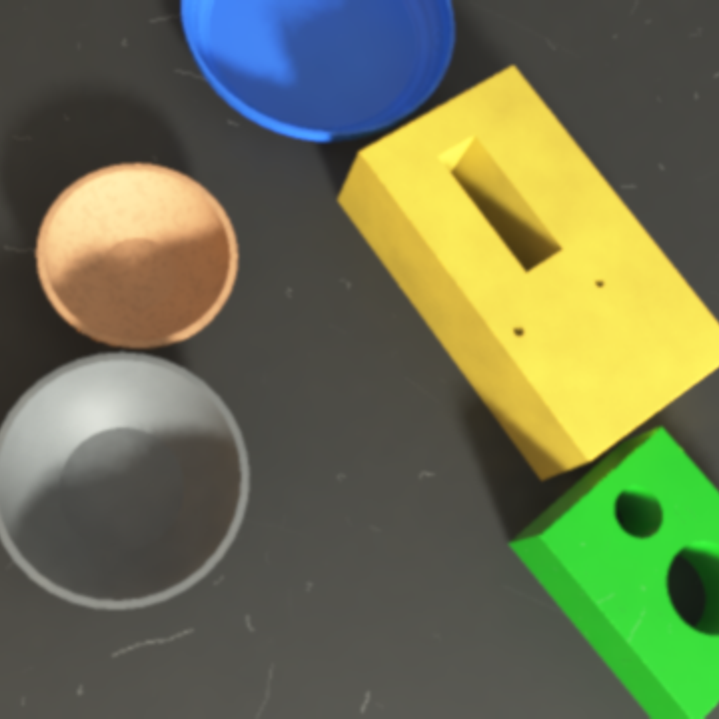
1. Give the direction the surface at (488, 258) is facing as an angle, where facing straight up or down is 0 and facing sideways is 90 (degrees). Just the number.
0
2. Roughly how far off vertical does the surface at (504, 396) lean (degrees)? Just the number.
0
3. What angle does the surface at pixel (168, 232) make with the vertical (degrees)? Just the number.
60
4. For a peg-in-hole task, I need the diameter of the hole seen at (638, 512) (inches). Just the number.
0.8
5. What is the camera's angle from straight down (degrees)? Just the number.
21
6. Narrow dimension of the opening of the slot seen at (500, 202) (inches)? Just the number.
0.8
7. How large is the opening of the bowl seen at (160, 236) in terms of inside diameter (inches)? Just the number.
3.1
